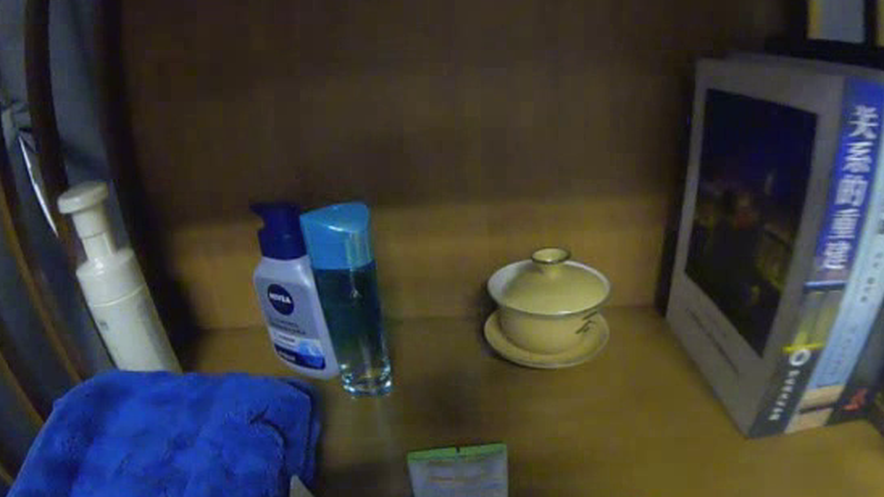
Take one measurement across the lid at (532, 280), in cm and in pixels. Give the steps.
Actual span ≈ 7.9 cm
Opposite edges: (492, 280), (607, 280)
Span in pixels = 607 - 492 = 115 px
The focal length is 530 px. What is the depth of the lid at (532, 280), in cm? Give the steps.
Distance = focal length * actual span / span in pixels = 530 * 7.9 / 115 = 36.4 cm
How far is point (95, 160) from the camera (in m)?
0.28
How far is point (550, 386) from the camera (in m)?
0.35
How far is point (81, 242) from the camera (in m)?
0.26
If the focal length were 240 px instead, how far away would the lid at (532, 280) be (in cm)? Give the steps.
Distance = focal length * actual span / span in pixels = 240 * 7.9 / 115 = 16.5 cm
